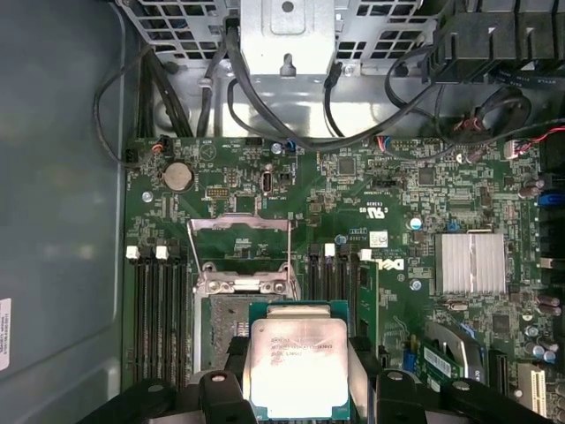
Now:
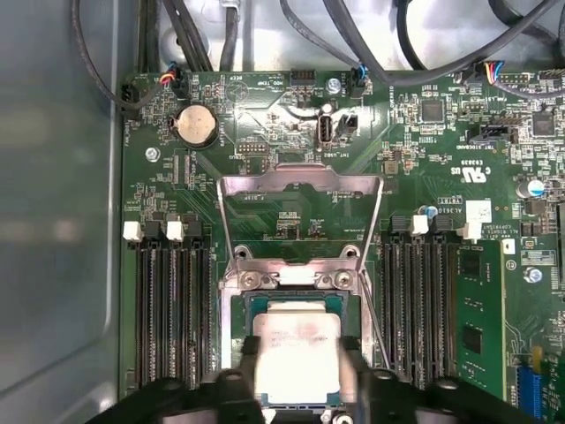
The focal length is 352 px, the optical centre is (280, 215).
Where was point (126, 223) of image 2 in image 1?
[128, 247]
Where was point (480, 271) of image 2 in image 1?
[367, 282]
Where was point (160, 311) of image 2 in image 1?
[151, 308]
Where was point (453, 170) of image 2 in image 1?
[361, 209]
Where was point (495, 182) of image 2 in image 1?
[391, 218]
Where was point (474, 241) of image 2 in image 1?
[365, 262]
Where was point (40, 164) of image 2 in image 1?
[74, 214]
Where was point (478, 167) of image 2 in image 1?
[379, 207]
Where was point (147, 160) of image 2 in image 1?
[143, 200]
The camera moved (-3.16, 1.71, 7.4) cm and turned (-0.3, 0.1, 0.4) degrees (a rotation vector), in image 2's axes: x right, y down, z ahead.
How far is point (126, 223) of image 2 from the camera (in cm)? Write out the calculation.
Match in image 1: (128, 247)
Lens distortion: small
Without the rotation = (128, 247) rotated by (0.3, -0.1, -0.4) degrees = (128, 246)
Disparity in y = 246 − 223 = 23 px
Pixels from centre = 246 − 215 = 31 px
Depth = (focal length × move down − pixels from centre × move ahead) ÷ disparity = (352 × 1.71 − 31 × 7.4) ÷ 23 = (601.92 − 229.4) ÷ 23 = 372.52 ÷ 23 = 16.2 cm
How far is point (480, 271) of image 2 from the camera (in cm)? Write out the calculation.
Match in image 1: (367, 282)
Lens distortion: small
Without the rotation = (367, 282) rotated by (0.3, -0.1, -0.4) degrees = (367, 279)
Disparity in x = 367 − 480 = -113 px
Pixels from centre = 367 − 280 = 87 px
Depth = (focal length × move right − pixels from centre × move ahead) ÷ disparity = (352 × (-3.16) − 87 × 7.4) ÷ (-113) = (-1112.32 − 643.8) ÷ (-113) = -1756.12 ÷ (-113) = 15.5 cm
